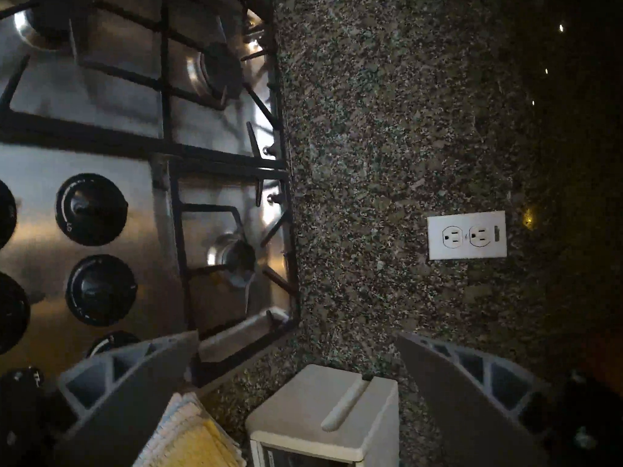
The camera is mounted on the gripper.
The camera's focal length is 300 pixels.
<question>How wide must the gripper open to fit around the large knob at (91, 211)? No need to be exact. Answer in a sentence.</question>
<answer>The width across the large knob at (91, 211) works out to 6 cm.</answer>
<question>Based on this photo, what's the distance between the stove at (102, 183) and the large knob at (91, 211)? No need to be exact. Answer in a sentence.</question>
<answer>From the stove at (102, 183) to the large knob at (91, 211) it is 3 cm.</answer>
